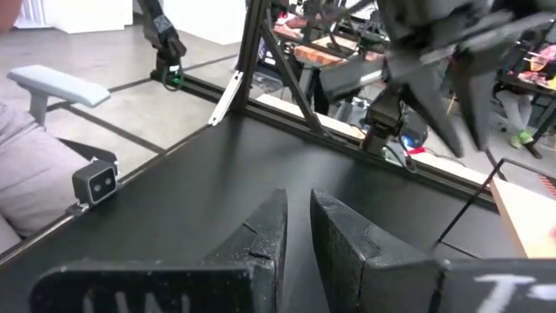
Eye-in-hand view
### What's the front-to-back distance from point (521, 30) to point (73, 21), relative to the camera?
Approx. 129.1in

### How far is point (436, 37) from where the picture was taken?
Approx. 7.9in

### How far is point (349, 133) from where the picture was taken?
Approx. 30.1in

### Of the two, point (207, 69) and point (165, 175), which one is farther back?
Point (207, 69)

